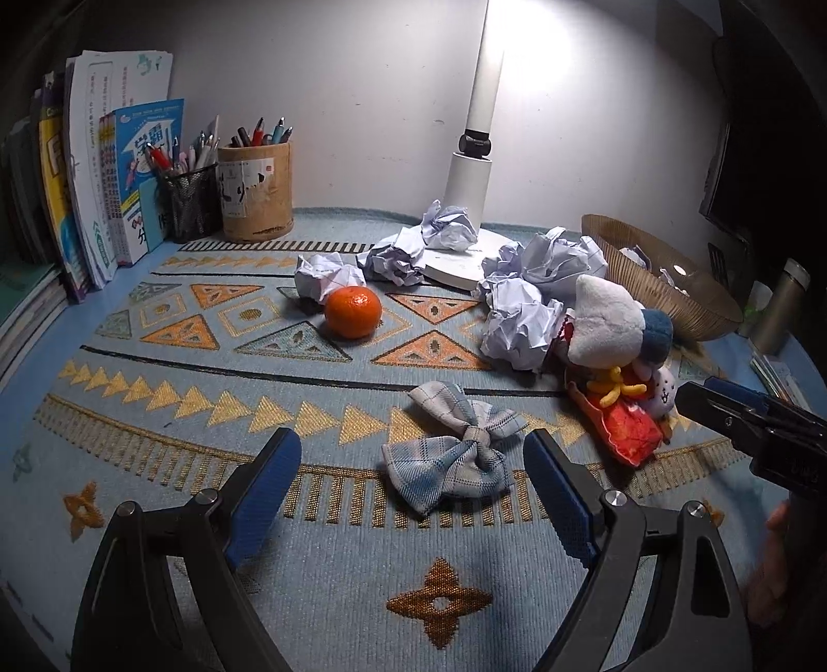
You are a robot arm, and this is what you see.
### How far should the jaws open to grab the small orange fruit at pixel (354,309)?
1.6 inches

### Quick one: the patterned blue cloth at pixel (426,470) or the small orange fruit at pixel (354,309), which is farther out from the camera?
the small orange fruit

